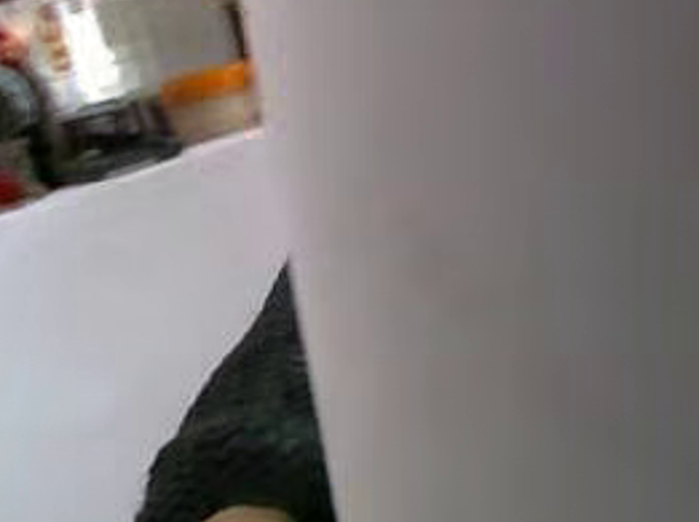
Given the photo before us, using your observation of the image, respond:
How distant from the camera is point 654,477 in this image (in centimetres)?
5.4

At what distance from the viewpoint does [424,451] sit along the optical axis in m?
0.061

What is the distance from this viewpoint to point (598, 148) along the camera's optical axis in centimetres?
4.7

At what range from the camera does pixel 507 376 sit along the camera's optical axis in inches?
2.18

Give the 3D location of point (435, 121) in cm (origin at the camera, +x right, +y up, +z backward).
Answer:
(0.4, 0.7, -5.1)

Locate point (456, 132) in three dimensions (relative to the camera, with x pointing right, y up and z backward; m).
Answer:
(0.005, 0.006, -0.050)

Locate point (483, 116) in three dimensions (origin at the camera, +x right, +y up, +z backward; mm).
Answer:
(6, 7, -49)

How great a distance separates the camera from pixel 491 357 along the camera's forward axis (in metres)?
0.055

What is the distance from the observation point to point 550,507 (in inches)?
2.28

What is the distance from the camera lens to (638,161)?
4.7 cm

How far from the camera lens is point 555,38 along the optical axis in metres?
0.046

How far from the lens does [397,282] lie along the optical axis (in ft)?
0.186
